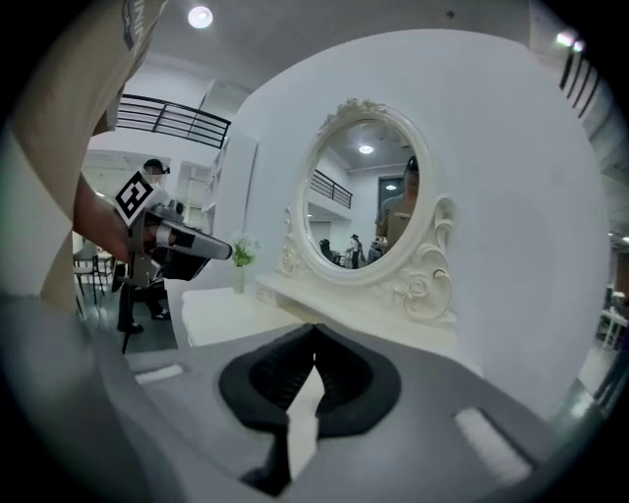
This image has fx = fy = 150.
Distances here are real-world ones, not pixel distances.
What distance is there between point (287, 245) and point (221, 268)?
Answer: 77.8 cm
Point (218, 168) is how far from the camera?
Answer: 113.2 cm
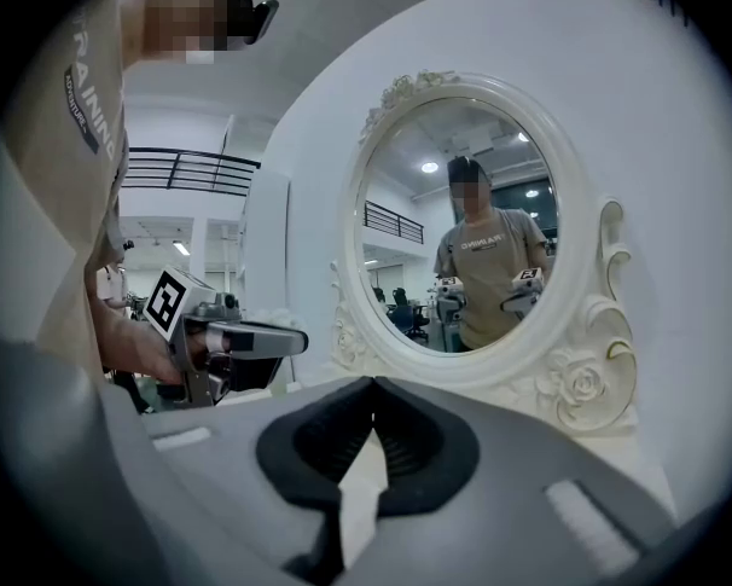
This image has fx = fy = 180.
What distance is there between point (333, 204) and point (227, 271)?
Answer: 388.6 cm
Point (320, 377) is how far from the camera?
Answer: 49.2 cm
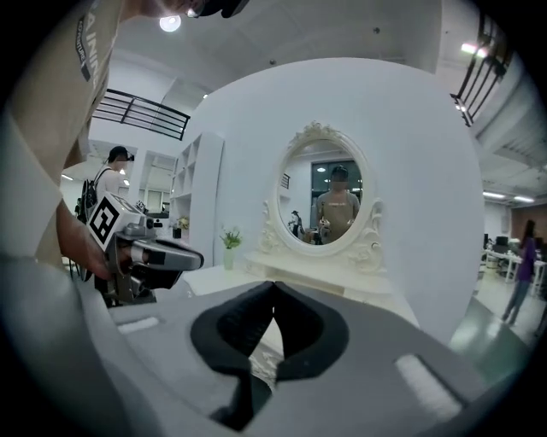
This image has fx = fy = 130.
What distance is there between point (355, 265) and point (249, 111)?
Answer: 150.5 cm
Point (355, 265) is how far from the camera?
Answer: 50.4 cm
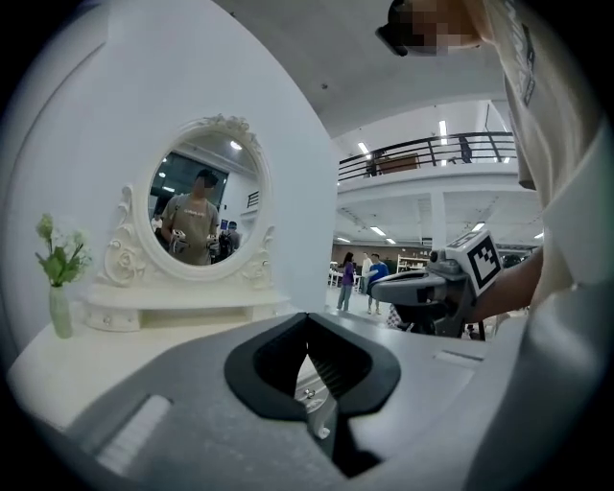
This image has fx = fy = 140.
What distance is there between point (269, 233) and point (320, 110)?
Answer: 499.1 cm
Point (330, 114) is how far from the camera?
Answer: 352.4 cm
